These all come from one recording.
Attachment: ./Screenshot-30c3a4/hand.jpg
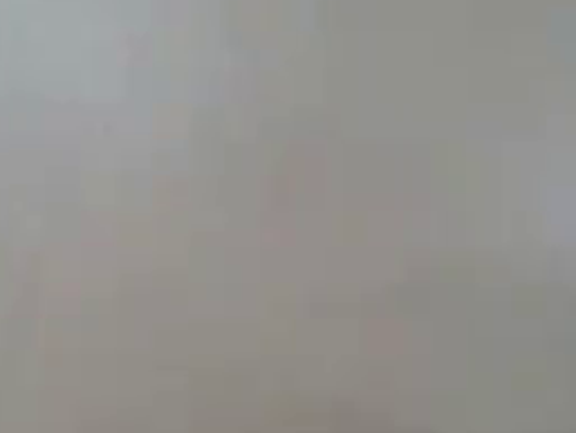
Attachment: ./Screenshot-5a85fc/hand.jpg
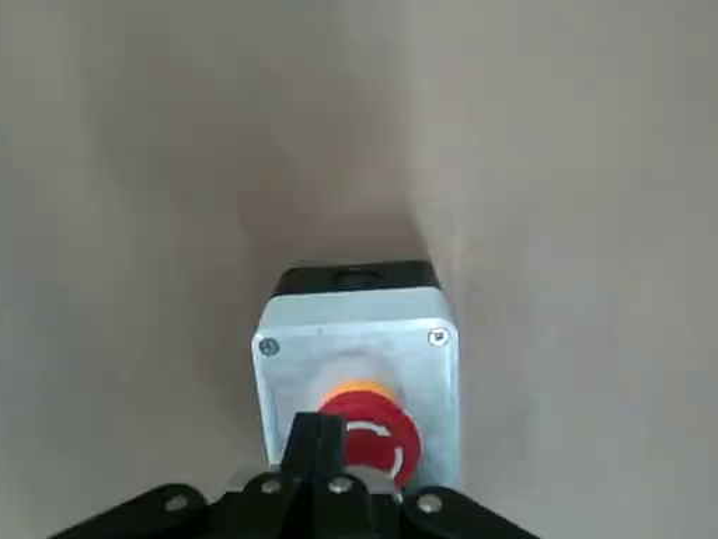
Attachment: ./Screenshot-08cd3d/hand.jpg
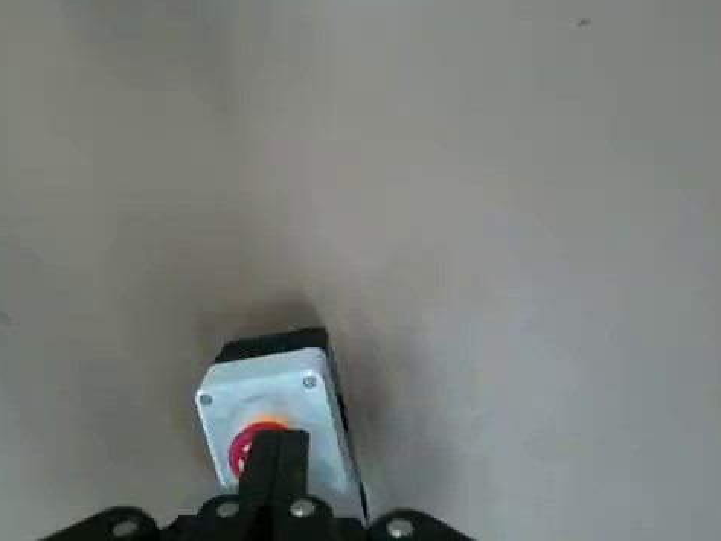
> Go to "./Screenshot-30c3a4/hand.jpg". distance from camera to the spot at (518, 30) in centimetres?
52.3 centimetres
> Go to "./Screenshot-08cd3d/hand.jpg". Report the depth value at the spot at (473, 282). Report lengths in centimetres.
36.6 centimetres
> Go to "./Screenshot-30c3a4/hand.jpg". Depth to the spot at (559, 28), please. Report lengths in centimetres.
52.3 centimetres
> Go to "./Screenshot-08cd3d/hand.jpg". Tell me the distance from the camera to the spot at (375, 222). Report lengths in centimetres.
35.5 centimetres
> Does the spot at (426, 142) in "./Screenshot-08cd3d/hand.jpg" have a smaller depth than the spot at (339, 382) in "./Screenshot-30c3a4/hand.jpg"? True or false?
true
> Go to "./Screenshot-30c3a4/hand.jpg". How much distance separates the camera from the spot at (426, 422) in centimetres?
53.9 centimetres
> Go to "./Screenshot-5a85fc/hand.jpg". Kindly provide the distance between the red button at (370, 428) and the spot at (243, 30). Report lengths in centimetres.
16.0 centimetres
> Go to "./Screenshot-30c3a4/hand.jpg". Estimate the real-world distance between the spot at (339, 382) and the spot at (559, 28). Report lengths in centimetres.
24.2 centimetres
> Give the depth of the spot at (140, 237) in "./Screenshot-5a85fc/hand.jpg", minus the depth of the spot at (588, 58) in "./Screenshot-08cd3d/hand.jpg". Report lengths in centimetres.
-8.7 centimetres
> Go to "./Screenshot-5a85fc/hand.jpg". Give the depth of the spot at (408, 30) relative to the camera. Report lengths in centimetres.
21.3 centimetres
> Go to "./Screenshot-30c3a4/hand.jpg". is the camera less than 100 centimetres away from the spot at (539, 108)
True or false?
true
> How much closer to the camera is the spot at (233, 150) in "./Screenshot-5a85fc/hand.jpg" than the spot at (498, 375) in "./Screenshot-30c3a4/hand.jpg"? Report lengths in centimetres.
30.7 centimetres
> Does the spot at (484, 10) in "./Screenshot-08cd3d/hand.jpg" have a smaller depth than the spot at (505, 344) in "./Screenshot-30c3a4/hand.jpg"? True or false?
true
